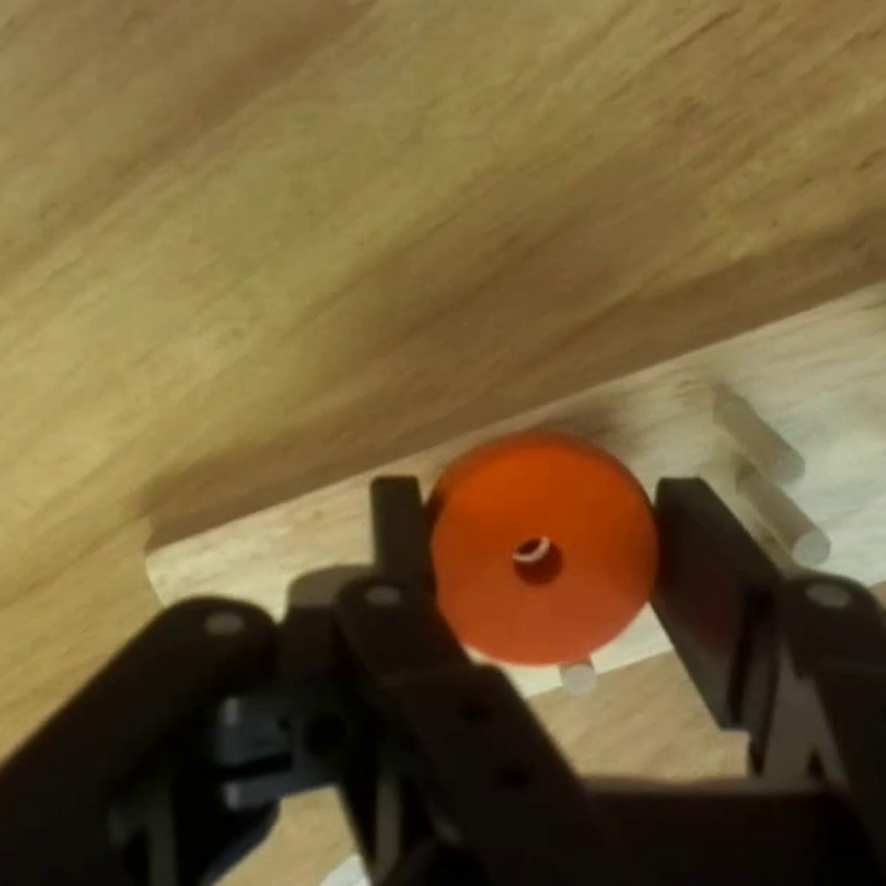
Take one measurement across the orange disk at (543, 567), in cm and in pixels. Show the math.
True size ≈ 3.7 cm
Edge pixels: (543, 432), (543, 666)
Size in the image = 666 − 432 = 234 px
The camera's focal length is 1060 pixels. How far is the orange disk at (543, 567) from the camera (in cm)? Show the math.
Depth = focal length × true size / size in the image = 1060 × 3.7 / 234 = 16.8 cm
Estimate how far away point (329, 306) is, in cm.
19.2
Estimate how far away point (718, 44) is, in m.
0.18
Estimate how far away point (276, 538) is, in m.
0.20
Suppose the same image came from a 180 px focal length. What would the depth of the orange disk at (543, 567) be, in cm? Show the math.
Depth = focal length × true size / size in the image = 180 × 3.7 / 234 = 2.8 cm
